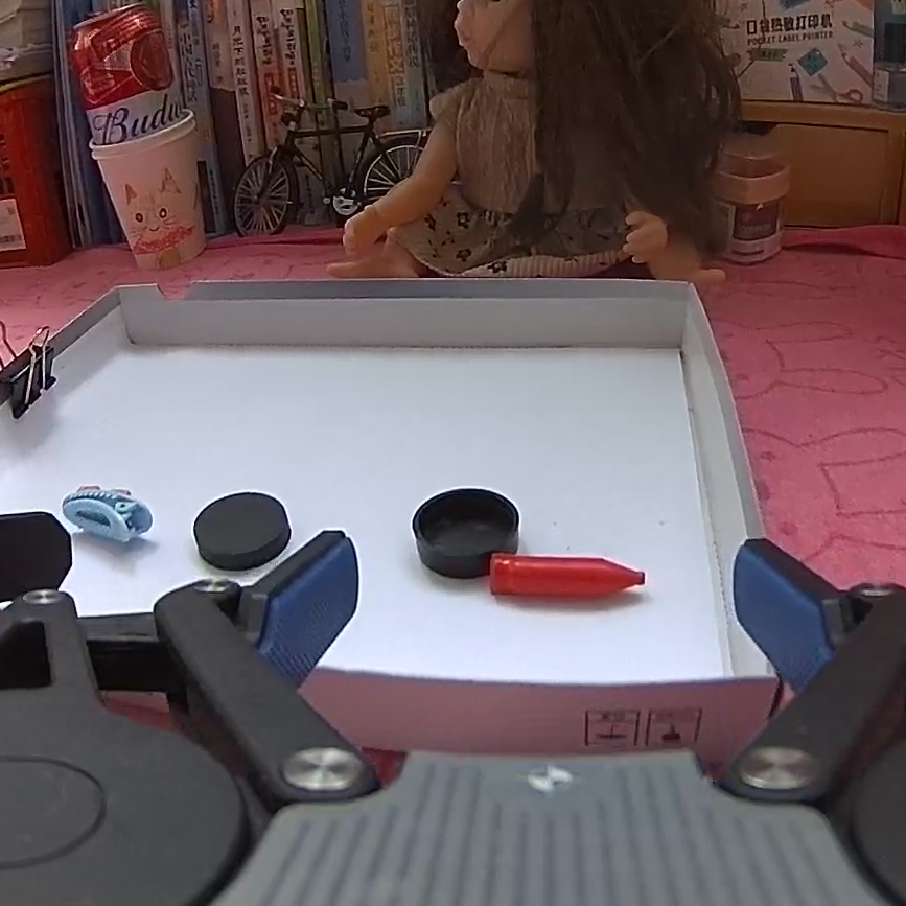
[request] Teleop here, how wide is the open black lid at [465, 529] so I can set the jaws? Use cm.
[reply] 3.4 cm
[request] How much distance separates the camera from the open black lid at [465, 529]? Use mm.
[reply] 244 mm
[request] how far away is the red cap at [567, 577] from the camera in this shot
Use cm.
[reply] 22.2 cm
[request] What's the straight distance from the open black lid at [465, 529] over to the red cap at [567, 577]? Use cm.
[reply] 4.0 cm
